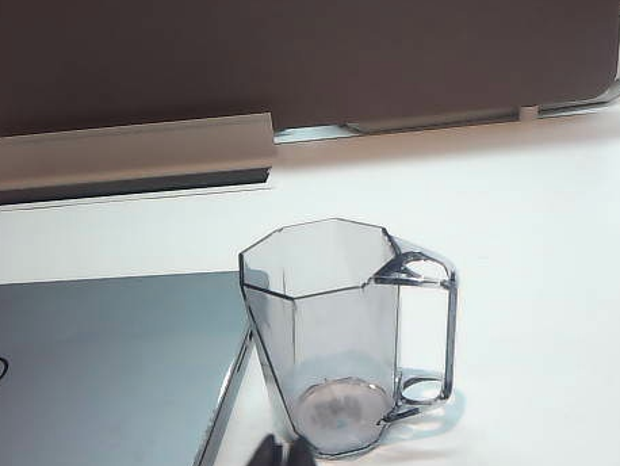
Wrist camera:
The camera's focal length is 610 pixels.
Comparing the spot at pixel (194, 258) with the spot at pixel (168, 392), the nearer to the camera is the spot at pixel (168, 392).
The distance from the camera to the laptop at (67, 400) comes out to 36.1 cm.
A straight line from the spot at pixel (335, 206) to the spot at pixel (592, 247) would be 24.1 cm long.
